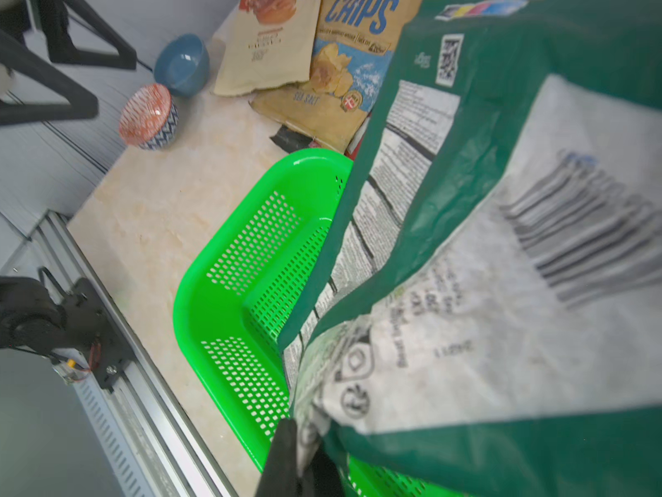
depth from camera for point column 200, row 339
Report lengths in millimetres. 294
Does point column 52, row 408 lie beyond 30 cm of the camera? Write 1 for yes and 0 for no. 1
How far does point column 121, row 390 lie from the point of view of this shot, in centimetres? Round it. 39
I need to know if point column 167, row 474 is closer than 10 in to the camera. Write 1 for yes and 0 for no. 0
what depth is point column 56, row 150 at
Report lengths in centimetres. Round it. 50
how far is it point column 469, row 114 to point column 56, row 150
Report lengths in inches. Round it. 28
